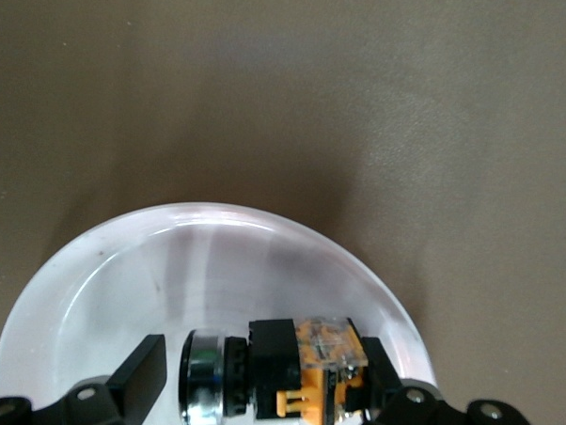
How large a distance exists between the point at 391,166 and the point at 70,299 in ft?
0.49

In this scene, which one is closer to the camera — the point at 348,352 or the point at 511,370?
the point at 348,352

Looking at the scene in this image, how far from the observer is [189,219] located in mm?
148

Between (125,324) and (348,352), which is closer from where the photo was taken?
(348,352)

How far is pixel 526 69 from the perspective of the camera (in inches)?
5.41

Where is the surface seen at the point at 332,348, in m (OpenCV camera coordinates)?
(0.018, 0.050, 0.134)

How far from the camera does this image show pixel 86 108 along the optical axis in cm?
15.4

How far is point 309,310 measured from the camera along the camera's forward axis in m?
0.15

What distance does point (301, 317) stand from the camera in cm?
15.5

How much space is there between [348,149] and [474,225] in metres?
0.06

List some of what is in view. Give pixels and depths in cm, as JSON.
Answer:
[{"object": "orange switch", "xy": [304, 369], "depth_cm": 12.5}]

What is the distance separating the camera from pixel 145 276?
0.519ft

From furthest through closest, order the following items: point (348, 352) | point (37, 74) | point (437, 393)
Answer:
point (37, 74)
point (348, 352)
point (437, 393)

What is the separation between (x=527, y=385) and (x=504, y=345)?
2.2 cm

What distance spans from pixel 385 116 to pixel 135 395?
137 mm

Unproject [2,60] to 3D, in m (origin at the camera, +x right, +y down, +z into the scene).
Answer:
(-0.117, -0.063, 0.154)

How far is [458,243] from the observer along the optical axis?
15.0cm

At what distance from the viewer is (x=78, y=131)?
0.16 m
